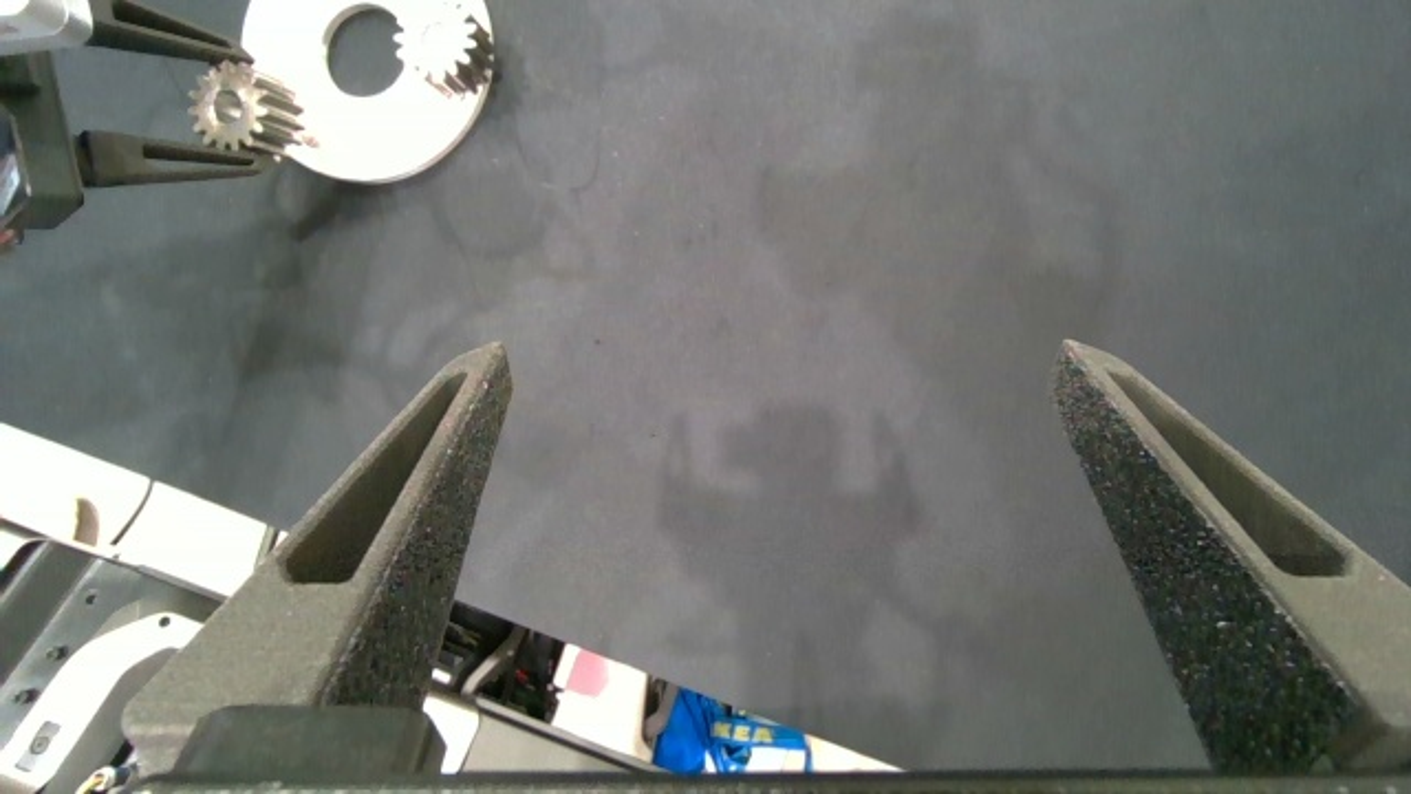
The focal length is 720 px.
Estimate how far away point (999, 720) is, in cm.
36.8
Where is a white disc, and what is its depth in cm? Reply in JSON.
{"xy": [384, 135], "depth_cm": 37.9}
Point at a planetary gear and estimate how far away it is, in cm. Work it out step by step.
Location: (248, 111)
Opposite edges: (244, 146), (251, 69)
Apparent size = √((251 - 244)² + (146 - 69)²) = 77 px
Physical size ≈ 3.7 cm
Depth = focal length · physical size / apparent size = 720 · 3.7 / 77 = 34.6 cm
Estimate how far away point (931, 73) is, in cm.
36.3
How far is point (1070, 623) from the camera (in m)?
0.364
